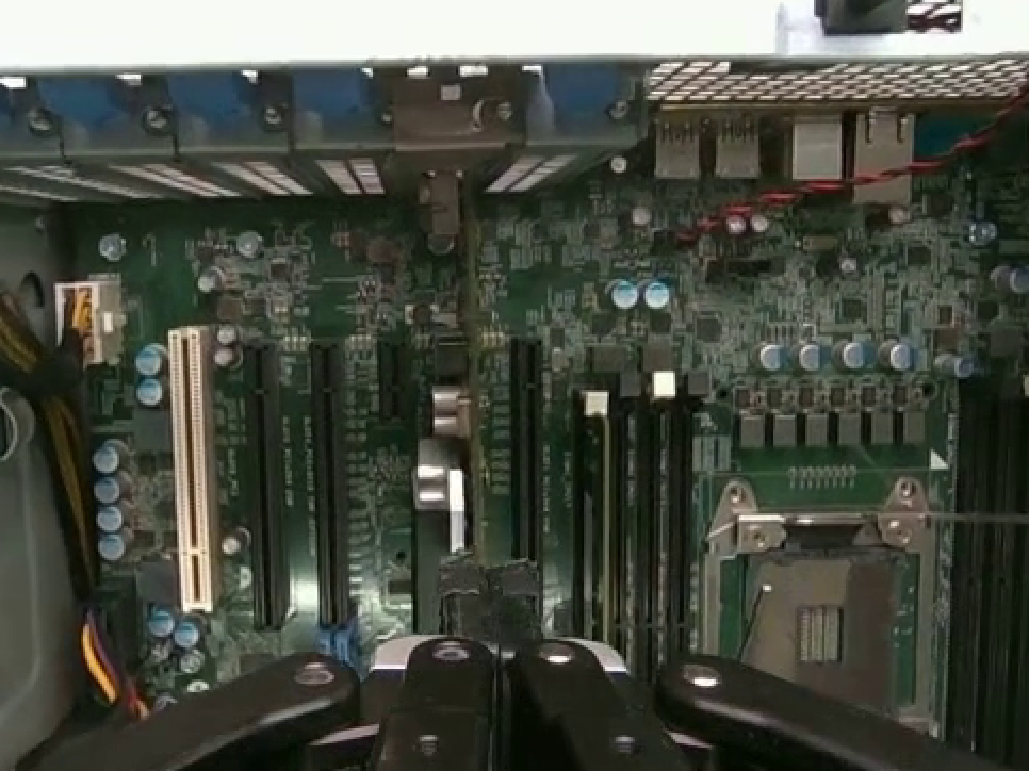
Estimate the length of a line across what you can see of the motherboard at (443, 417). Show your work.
Actual size ≈ 27.6 cm
Endpoints: (91, 407), (959, 434)
Size in pixels = √((959 − 91)² + (434 − 407)²) = 868 px
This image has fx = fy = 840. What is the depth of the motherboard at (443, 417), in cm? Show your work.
Distance from the camera = focal length × actual size ÷ size in pixels = 840 × 27.6 ÷ 868 = 26.7 cm
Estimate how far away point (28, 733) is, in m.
0.23
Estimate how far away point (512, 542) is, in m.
0.26
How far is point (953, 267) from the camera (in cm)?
26.3
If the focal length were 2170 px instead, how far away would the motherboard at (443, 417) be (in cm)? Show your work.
Distance from the camera = focal length × actual size ÷ size in pixels = 2170 × 27.6 ÷ 868 = 69.0 cm
